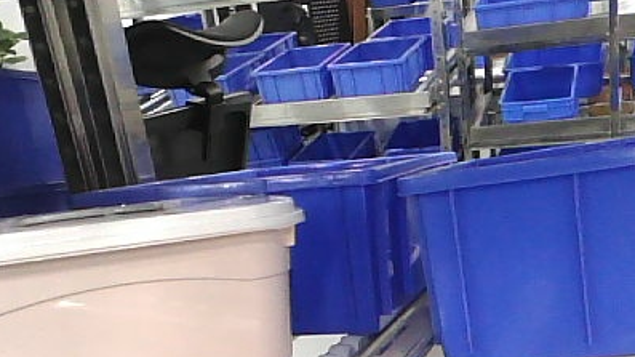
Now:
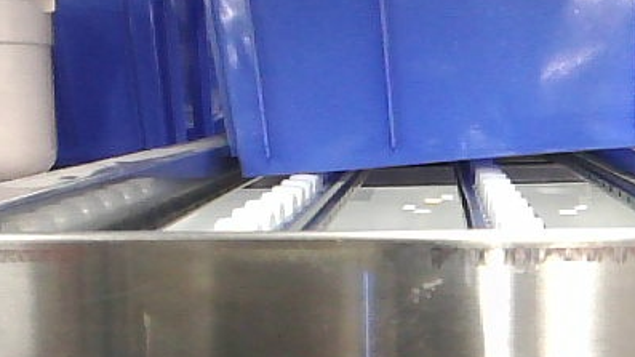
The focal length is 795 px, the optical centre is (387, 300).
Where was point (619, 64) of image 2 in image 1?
out of view
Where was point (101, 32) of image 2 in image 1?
[321, 227]
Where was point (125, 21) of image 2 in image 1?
[341, 218]
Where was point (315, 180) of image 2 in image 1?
out of view
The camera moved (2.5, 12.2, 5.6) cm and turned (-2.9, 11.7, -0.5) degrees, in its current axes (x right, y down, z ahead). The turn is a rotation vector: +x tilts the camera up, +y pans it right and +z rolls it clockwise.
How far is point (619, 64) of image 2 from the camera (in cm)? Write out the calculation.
Match in image 1: out of view, so can't triangulate
Depth ≈ 59.1 cm
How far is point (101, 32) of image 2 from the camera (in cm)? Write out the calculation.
Match in image 1: (321, 227)
Lens distortion: small
With the camera's turn undone = (321, 227) rotated by (2.9, -11.7, 0.5) degrees = (152, 181)
Shift in y = 181 − 32 = 149 px
Pixels from centre = 181 − 300 = -119 px
Depth = (focal length × move down − pixels from centre × move ahead) ÷ shift = (795 × 12.2 − (-119) × 5.6) ÷ 149 = (9699 − (-666.4)) ÷ 149 = 10365.4 ÷ 149 = 69.6 cm
